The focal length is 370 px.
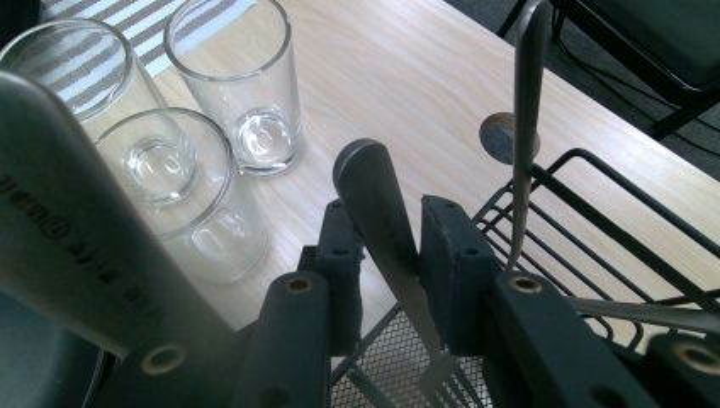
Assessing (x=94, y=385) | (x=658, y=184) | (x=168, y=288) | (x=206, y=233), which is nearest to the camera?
(x=168, y=288)

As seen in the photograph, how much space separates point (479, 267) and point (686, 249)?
291 millimetres

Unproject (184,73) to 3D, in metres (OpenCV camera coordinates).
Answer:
(-0.083, -0.061, 0.174)

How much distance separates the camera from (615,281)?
0.26 metres

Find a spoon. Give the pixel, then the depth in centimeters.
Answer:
(525, 102), 10.5 centimeters

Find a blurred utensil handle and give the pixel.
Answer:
[77, 211]

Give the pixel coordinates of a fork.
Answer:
(374, 192)

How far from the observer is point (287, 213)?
263 mm

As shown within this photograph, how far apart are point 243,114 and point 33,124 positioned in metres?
0.16

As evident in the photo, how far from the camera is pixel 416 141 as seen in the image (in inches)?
11.47

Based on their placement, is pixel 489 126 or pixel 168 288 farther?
pixel 489 126

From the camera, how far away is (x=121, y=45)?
0.584 feet

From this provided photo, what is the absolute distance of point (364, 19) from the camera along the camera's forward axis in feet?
1.11

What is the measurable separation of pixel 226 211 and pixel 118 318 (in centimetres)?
10.9

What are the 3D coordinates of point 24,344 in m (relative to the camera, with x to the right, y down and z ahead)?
(-0.190, 0.080, 0.208)

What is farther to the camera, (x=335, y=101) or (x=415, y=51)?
(x=415, y=51)

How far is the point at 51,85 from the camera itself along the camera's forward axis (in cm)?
19.5

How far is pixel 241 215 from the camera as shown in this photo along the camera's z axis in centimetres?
17.9

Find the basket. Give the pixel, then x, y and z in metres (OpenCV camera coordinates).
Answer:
(595, 221), at (0.084, 0.007, 0.131)

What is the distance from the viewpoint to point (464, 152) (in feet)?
0.95
